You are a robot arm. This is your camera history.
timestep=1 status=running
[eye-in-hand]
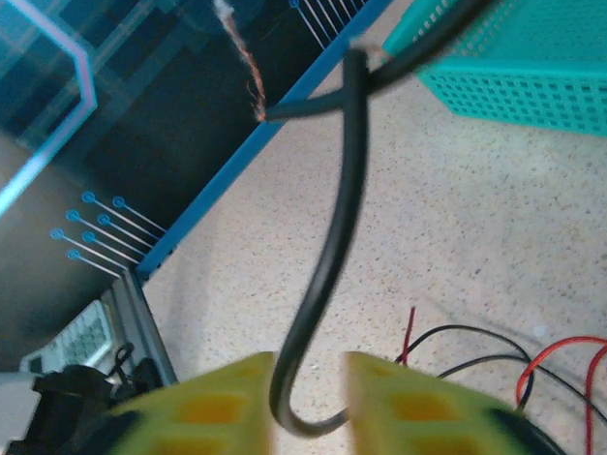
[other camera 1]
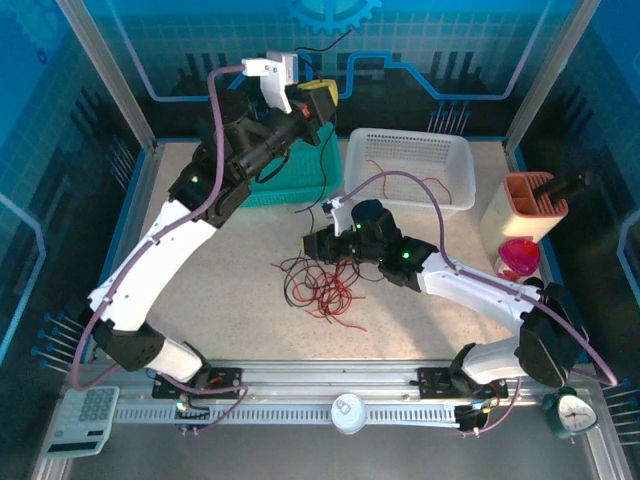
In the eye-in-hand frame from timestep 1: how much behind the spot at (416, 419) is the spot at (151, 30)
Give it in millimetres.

454 millimetres farther.

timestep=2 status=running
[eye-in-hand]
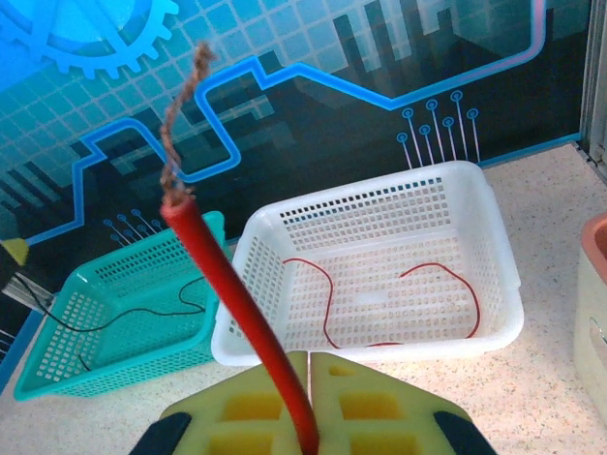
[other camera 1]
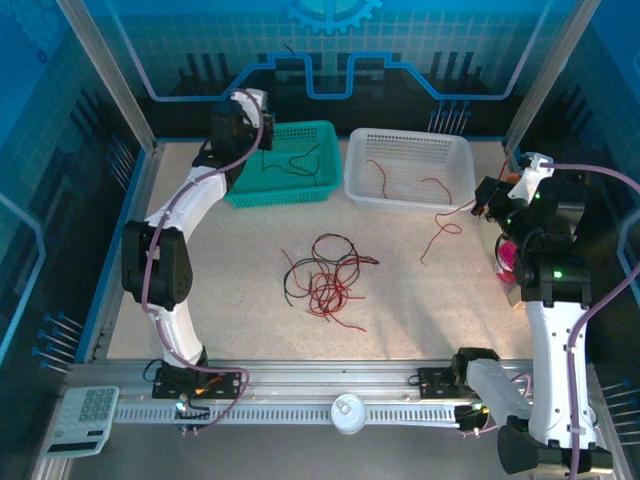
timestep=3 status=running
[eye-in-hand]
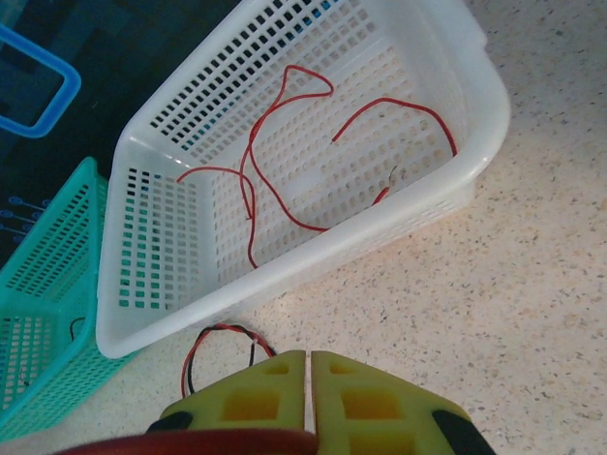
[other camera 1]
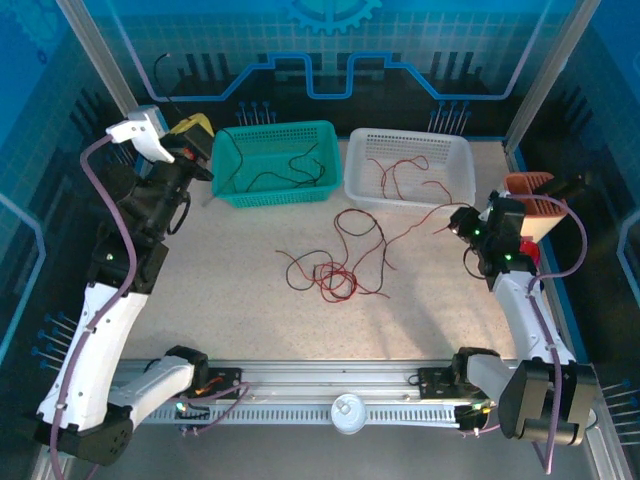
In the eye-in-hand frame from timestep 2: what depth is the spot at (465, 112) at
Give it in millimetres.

I'd say 581 millimetres.

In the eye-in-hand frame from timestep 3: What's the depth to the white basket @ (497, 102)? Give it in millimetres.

160 millimetres, roughly.

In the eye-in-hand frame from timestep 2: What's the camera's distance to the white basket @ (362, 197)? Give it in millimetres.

Approximately 556 millimetres.

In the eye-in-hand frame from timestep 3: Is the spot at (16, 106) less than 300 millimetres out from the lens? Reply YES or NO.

NO.

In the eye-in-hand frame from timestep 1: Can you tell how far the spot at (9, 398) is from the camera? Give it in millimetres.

Approximately 285 millimetres.

